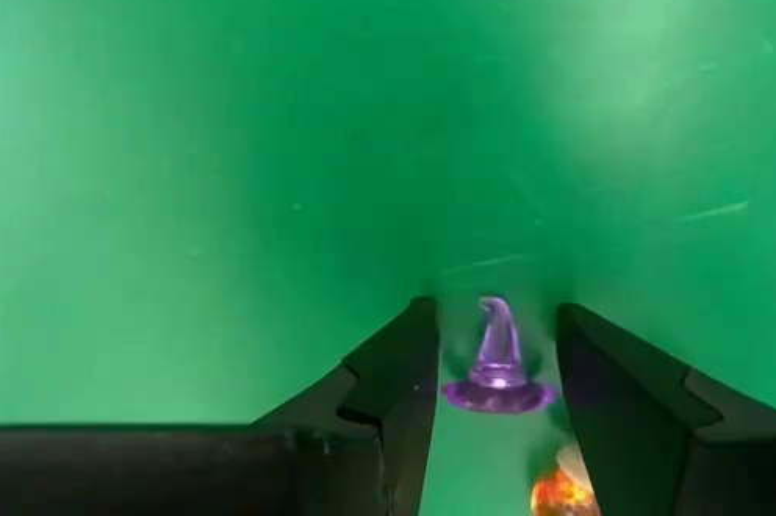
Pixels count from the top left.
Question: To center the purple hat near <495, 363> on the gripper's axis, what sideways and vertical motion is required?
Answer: Move the gripper 0.1cm to the left and 0.5cm down.

